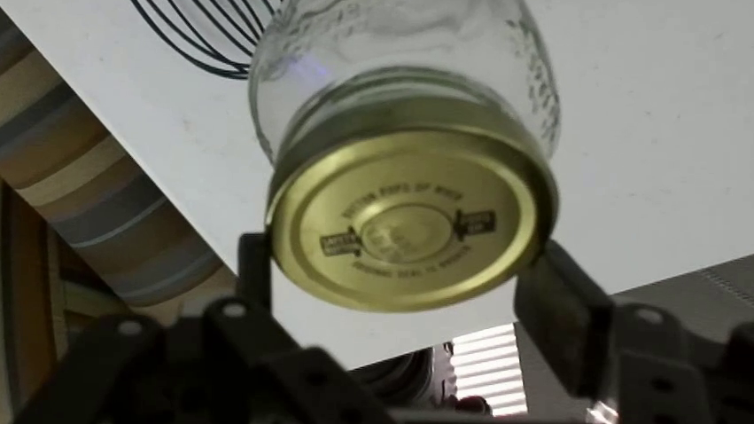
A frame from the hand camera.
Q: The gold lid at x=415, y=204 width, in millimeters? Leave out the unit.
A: 65
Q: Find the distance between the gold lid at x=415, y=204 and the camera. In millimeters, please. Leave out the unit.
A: 149
